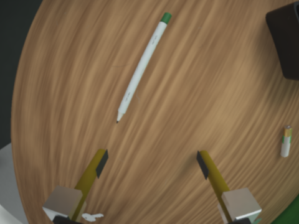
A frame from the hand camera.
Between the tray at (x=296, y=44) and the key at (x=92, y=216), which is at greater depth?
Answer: The more distant is the key.
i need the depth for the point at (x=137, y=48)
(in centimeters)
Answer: Roughly 13.1 centimeters.
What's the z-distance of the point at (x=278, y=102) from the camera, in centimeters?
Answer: Close to 13.9 centimeters.
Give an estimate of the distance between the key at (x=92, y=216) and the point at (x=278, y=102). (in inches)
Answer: Estimated: 13.5 inches.
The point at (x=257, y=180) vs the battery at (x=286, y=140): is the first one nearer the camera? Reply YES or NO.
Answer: NO.
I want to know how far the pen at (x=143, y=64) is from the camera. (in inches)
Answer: Somewhere near 5.0 inches.
